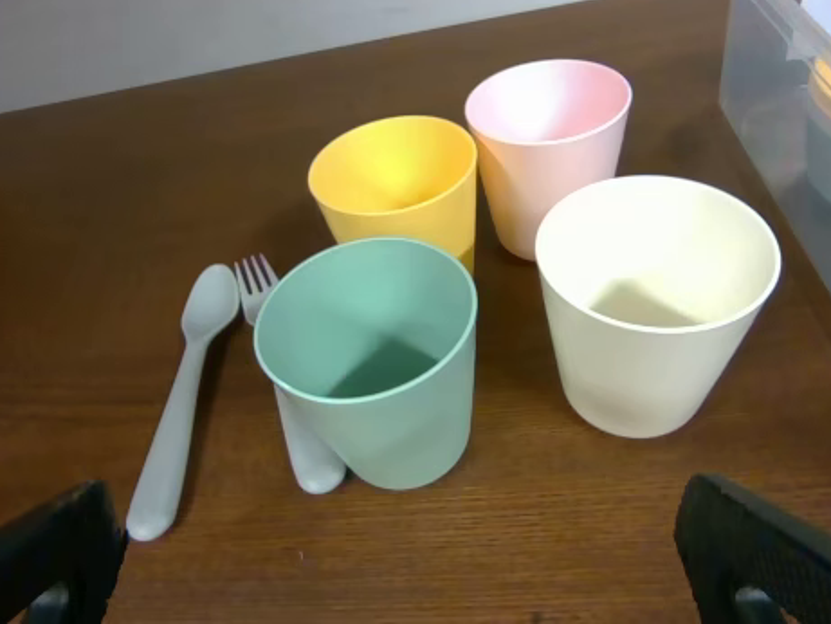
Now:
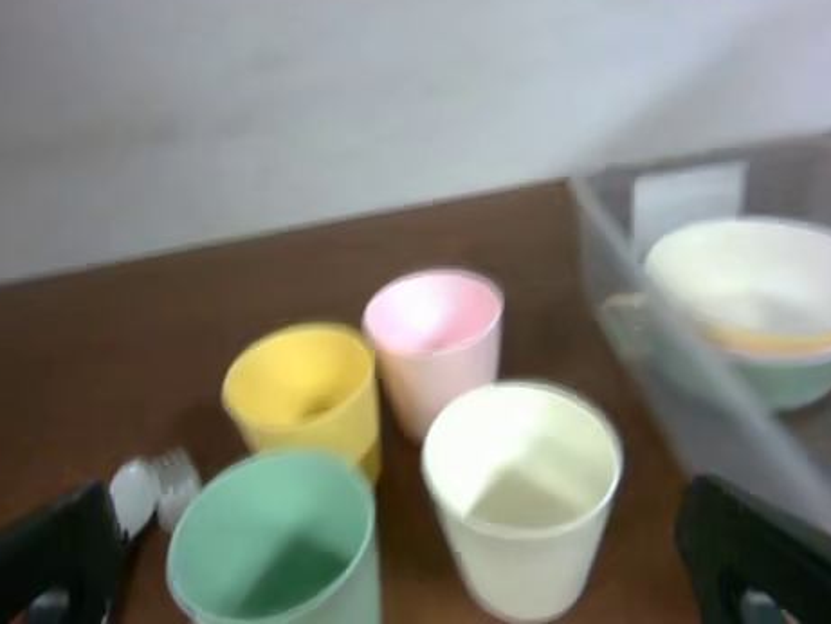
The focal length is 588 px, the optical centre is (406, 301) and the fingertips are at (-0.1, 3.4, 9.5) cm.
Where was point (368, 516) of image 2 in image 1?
[471, 305]
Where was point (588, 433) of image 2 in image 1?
[743, 231]
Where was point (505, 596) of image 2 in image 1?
[616, 403]
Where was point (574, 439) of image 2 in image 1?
[724, 236]
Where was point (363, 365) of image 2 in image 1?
[465, 153]
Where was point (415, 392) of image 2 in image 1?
[522, 190]
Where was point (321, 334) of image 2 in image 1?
[418, 121]
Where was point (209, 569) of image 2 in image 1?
[295, 355]
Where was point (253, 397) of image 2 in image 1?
[339, 187]
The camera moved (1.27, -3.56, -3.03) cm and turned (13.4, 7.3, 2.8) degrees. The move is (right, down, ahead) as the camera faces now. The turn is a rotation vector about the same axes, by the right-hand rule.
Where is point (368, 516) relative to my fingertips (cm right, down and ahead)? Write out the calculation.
Same point in image 1: (471, 305)
Lens distortion: small
Corrected for the turn = (471, 305) rotated by (-13.4, -7.3, -2.8) degrees = (400, 444)
Parallax in y = 444 − 516 = -72 px
Pixels from centre = 444 − 301 = 143 px
Depth = (focal length × move down − pixels from centre × move ahead) / parallax = (588 × (-3.56) − 143 × (-3.03)) / (-72) = (-2093.28 − (-433.29)) / (-72) = -1659.99 / (-72) = 23.1 cm
Right of the camera = (x − centre x) × depth / focal length = (368 − 406) × 23.1 / 588 = -1.5 cm
Down from the camera = (y − centre y) × depth / focal length = (516 − 301) × 23.1 / 588 = 8.4 cm
From the fingertips = (right, down, depth) − fingertips = (-1.5, 8.4, 23.1) − (-0.1, 3.4, 9.5) = (-1.4, 5.0, 13.6) cm
Between the fingers? no
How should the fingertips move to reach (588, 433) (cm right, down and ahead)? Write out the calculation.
Same point in image 1: (743, 231)
Lens distortion: small
Corrected for the turn = (743, 231) rotated by (-13.4, -7.3, -2.8) degrees = (648, 356)
Parallax in y = 356 − 433 = -77 px
Pixels from centre = 356 − 301 = 55 px
Depth = (focal length × move down − pixels from centre × move ahead) / parallax = (588 × (-3.56) − 55 × (-3.03)) / (-77) = (-2093.28 − (-166.65)) / (-77) = -1926.63 / (-77) = 25.0 cm
Right of the camera = (x − centre x) × depth / focal length = (588 − 406) × 25.0 / 588 = 7.7 cm
Down from the camera = (y − centre y) × depth / focal length = (433 − 301) × 25.0 / 588 = 5.6 cm
From the fingertips = (right, down, depth) − fingertips = (7.7, 5.6, 25.0) − (-0.1, 3.4, 9.5) = (7.8, 2.2, 15.5) cm
Between the fingers? no
